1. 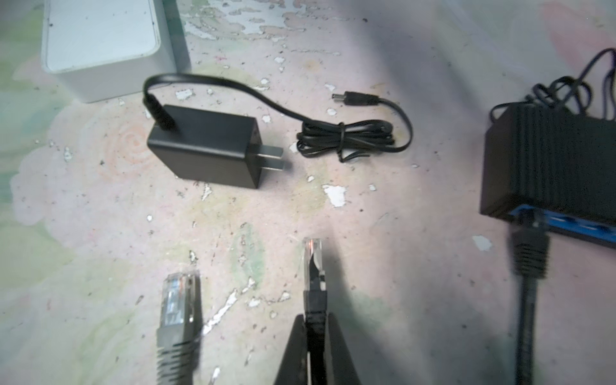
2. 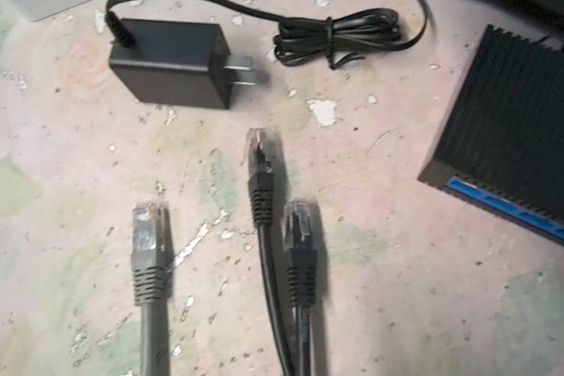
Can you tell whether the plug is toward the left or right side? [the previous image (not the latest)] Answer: Left
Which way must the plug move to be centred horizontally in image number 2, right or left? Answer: Right
